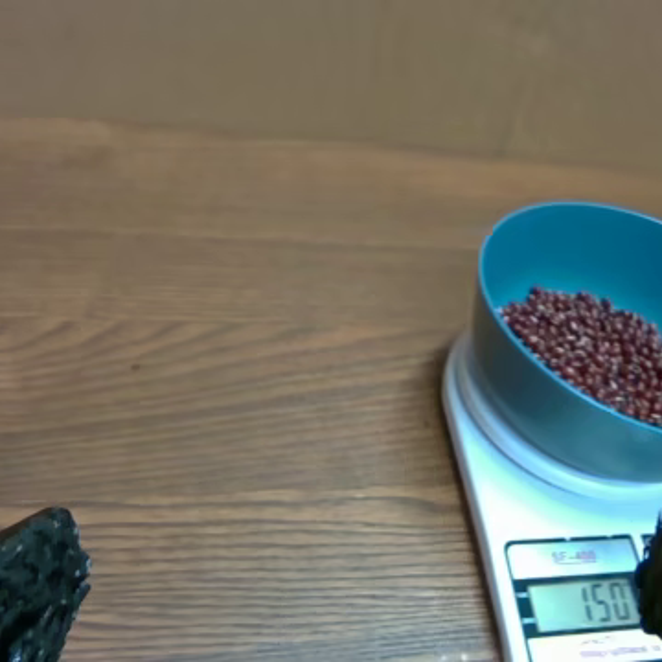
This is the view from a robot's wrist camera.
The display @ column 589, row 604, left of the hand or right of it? Should be right.
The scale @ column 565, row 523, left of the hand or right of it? Should be right.
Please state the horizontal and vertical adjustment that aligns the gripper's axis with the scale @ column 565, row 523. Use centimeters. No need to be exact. Move 9 cm right and 14 cm down.
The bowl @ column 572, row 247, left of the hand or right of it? Should be right.
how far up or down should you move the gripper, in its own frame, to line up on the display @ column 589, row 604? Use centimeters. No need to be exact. Move 16 cm down.
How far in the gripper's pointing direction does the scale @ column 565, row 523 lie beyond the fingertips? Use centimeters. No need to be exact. Looks like 15 cm.
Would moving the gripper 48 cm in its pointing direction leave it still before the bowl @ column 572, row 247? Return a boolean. false
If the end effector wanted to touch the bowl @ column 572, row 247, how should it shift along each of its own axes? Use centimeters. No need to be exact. Move 12 cm right, 4 cm down and 28 cm forward.
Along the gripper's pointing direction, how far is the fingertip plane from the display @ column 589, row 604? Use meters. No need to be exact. The display @ column 589, row 604: 0.12 m.
